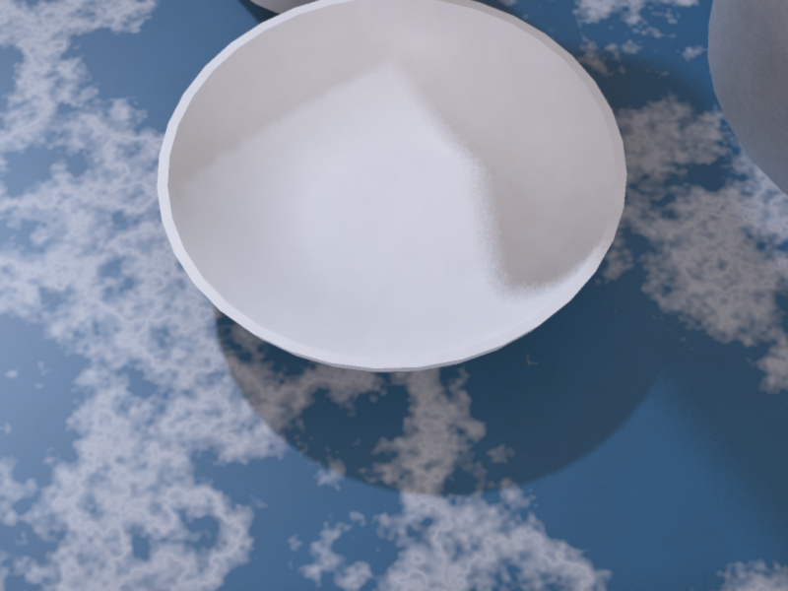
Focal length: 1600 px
The z-distance from the camera to the bowl @ (391, 181) is 49.5cm.
Seen from the camera, the spot at pixel (108, 362) lies at a depth of 46.7cm.
In the real scene, the spot at pixel (303, 32) and the bowl @ (391, 181) are separated by 5.4cm, point to point.
The z-distance from the camera to the spot at pixel (303, 32) is 49.8cm.
The distance separating the spot at pixel (417, 296) and the spot at pixel (736, 80) is roughly 12.0cm.
